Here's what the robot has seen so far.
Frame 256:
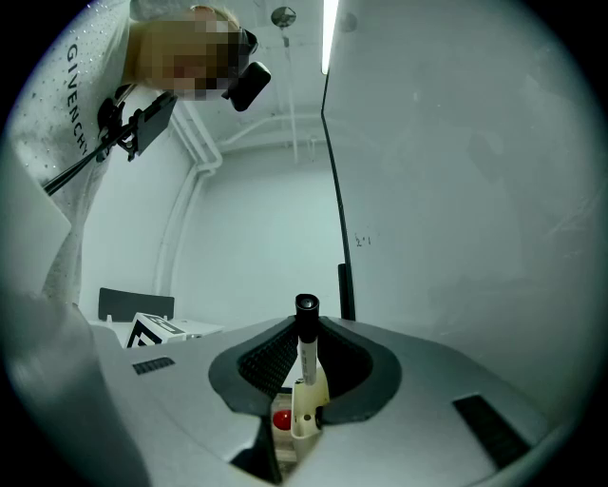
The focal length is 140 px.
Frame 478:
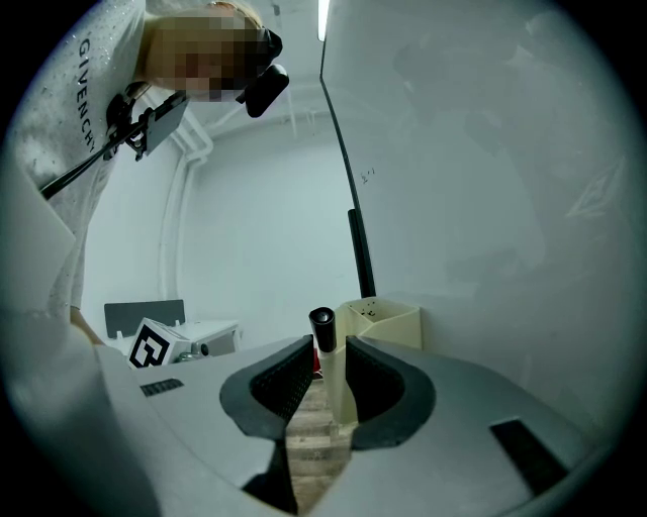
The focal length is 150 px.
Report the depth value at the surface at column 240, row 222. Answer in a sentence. As far as I can tell, the surface at column 240, row 222 is 1.63 m from the camera.
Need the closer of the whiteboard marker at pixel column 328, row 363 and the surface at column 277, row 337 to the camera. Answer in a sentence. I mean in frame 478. Comparing the whiteboard marker at pixel column 328, row 363 and the surface at column 277, row 337, the smaller distance from the camera belongs to the whiteboard marker at pixel column 328, row 363.
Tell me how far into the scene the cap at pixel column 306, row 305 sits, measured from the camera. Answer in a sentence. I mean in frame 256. The cap at pixel column 306, row 305 sits 0.10 m from the camera.
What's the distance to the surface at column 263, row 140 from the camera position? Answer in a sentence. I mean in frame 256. From the lens, the surface at column 263, row 140 is about 2.01 m away.
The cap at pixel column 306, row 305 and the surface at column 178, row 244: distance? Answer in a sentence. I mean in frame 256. The segment joining the cap at pixel column 306, row 305 and the surface at column 178, row 244 has a length of 2.15 m.
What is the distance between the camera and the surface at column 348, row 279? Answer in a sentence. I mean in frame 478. The distance from the camera to the surface at column 348, row 279 comes out to 1.60 m.
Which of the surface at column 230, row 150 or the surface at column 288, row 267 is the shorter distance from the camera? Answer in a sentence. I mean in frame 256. Between the surface at column 230, row 150 and the surface at column 288, row 267, the one closer to the camera is the surface at column 288, row 267.
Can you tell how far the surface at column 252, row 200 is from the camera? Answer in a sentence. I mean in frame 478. Looking through the camera, the surface at column 252, row 200 is about 1.67 m away.
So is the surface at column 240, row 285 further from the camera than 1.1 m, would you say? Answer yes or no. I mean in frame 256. Yes.
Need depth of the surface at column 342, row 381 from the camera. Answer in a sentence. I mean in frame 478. The distance from the camera to the surface at column 342, row 381 is 0.11 m.
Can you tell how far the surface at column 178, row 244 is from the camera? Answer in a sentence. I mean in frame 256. The distance between the lens and the surface at column 178, row 244 is 1.50 m.
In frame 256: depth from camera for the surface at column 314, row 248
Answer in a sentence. Seen from the camera, the surface at column 314, row 248 lies at a depth of 1.65 m.
